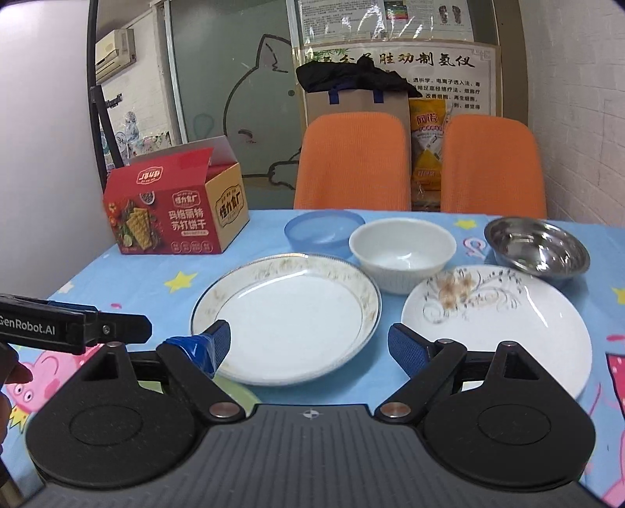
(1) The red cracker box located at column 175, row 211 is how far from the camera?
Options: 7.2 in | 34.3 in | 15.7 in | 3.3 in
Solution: 15.7 in
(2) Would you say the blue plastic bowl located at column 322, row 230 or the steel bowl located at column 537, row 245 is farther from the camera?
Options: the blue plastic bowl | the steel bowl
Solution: the blue plastic bowl
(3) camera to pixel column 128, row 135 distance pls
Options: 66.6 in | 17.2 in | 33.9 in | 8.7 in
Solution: 66.6 in
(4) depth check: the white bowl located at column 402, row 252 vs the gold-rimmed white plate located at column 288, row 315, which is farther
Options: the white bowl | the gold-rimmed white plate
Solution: the white bowl
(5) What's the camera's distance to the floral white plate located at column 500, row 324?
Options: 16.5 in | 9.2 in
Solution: 9.2 in
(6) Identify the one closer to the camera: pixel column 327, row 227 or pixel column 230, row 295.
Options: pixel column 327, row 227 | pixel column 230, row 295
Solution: pixel column 230, row 295
